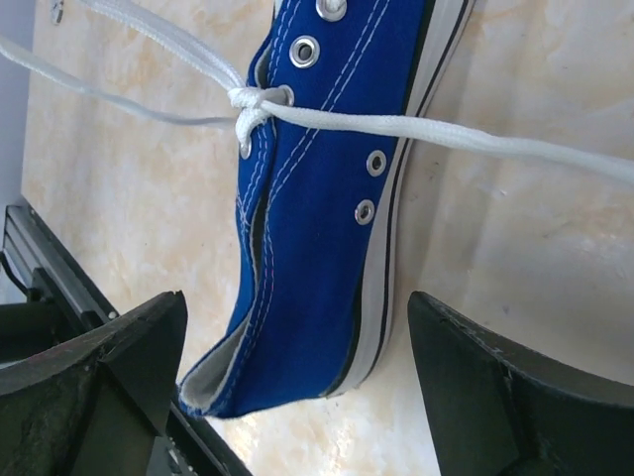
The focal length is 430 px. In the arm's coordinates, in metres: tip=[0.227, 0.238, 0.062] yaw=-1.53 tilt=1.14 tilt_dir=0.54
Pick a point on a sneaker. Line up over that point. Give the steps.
Sneaker: at (353, 57)
Where the gripper would land: (294, 300)
Gap right in the picture ≈ 0.027 m
Gap up in the picture ≈ 0.077 m
Picture right, in the arm's axes = (cos(yaw), sin(yaw)) = (cos(-1.53), sin(-1.53)) = (0.041, -0.999)
Picture up, in the arm's axes = (-sin(yaw), cos(yaw)) = (0.999, 0.041)
Move = gap right × picture right + gap up × picture up = 0.027 × (0.041, -0.999) + 0.077 × (0.999, 0.041) = (0.078, -0.024) m
New position = tip + move = (0.227, 0.238) + (0.078, -0.024) = (0.305, 0.214) m
Distance to move = √(0.078² + (-0.024)²) = 0.082 m
Lined up to begin with (within 0.02 m)? 0.082 ≥ 0.02, so no
